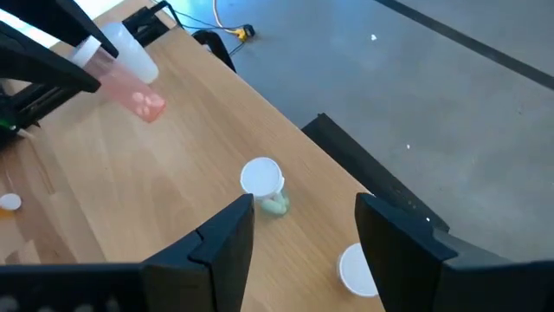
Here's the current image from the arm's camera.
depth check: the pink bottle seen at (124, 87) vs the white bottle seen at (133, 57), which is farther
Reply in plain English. The white bottle, by depth.
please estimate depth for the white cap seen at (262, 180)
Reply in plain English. Depth: 176 mm.
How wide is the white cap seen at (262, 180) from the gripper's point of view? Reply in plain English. It measures about 27 mm.
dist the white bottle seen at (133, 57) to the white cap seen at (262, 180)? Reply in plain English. Roughly 209 mm.
